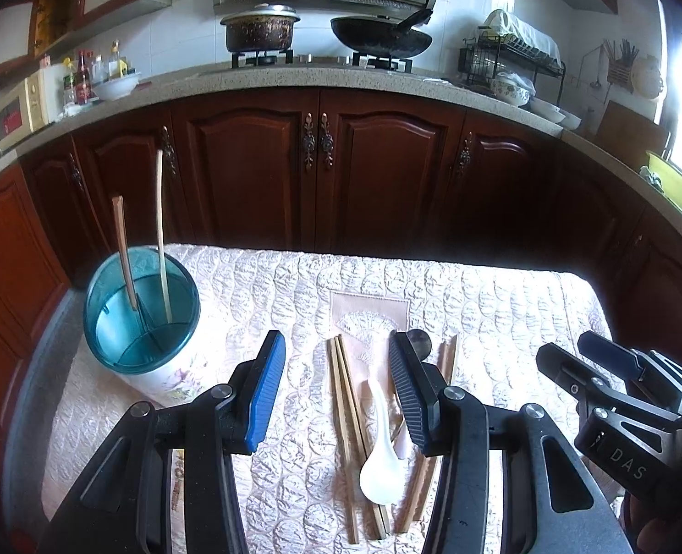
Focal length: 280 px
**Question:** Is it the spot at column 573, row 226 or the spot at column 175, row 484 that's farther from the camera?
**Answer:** spot at column 573, row 226

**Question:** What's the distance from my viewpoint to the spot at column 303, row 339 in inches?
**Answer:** 13.2

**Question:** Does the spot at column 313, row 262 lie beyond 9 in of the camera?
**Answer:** Yes.

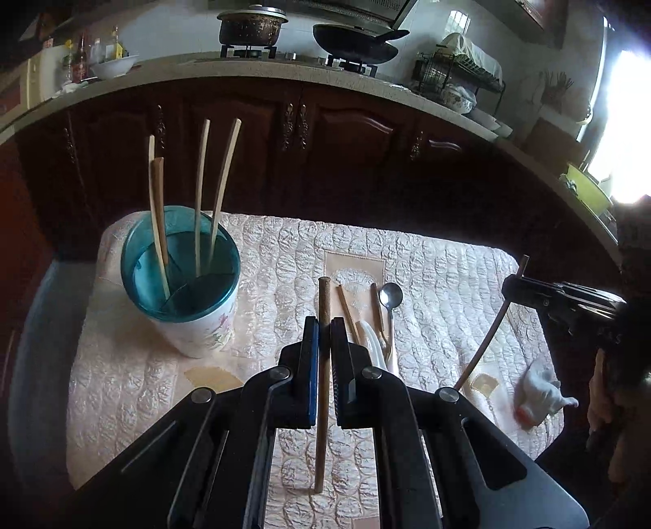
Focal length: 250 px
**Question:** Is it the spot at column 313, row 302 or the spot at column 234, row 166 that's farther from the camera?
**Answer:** spot at column 234, row 166

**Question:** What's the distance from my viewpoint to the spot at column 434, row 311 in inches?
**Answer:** 15.4

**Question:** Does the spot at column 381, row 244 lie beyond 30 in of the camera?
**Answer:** No.

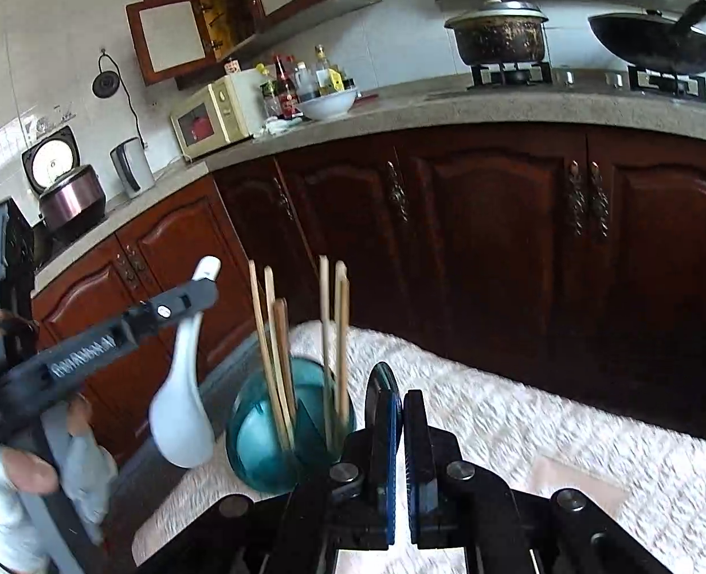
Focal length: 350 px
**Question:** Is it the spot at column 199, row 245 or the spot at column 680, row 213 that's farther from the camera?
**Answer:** spot at column 199, row 245

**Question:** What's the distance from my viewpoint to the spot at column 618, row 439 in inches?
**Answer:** 8.8

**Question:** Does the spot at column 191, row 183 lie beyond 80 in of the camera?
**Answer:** No.

